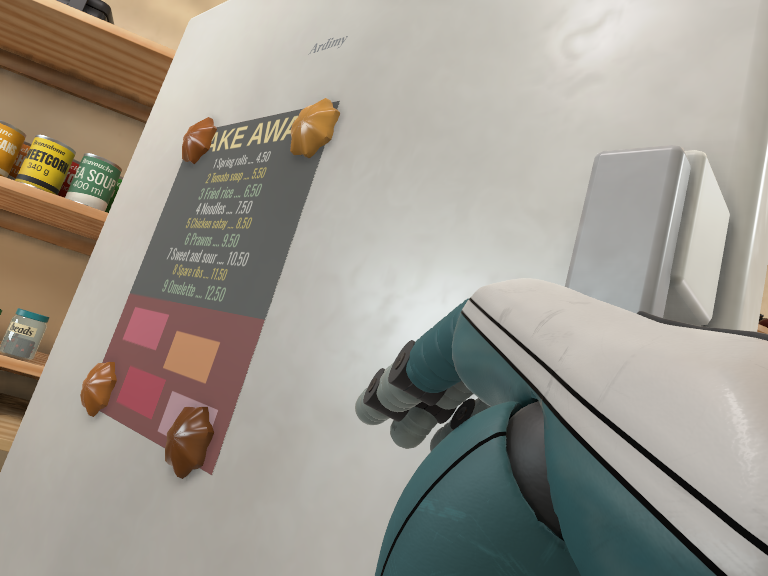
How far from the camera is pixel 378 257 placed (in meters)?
0.374

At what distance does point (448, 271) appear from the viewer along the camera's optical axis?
33.2 centimetres

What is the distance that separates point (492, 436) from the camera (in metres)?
0.088

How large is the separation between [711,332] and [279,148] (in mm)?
463

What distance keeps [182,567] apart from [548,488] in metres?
0.387

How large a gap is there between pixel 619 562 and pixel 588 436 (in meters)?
0.015

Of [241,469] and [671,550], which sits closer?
[671,550]

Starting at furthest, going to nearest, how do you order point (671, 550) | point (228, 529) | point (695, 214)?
point (228, 529) > point (695, 214) > point (671, 550)

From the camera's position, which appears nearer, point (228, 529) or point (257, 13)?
point (228, 529)

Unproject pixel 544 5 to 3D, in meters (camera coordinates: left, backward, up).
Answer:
(-0.103, -0.358, 0.180)

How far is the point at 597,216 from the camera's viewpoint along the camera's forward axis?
209 mm

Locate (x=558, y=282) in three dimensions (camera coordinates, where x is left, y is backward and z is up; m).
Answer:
(-0.089, -0.285, 0.003)

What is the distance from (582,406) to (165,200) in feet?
2.002

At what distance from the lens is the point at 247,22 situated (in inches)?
25.16

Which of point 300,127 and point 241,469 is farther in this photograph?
point 300,127

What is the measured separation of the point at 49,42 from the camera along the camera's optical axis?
4.102 feet

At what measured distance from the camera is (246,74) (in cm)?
59.4

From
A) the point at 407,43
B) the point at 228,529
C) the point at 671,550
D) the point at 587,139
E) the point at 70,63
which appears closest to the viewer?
the point at 671,550

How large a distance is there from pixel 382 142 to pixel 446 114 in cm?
5.5

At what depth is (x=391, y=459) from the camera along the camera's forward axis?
0.312 m

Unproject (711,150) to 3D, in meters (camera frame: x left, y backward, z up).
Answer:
(-0.152, -0.260, 0.064)

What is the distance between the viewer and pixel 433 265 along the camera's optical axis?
0.341 meters

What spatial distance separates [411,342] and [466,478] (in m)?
0.094
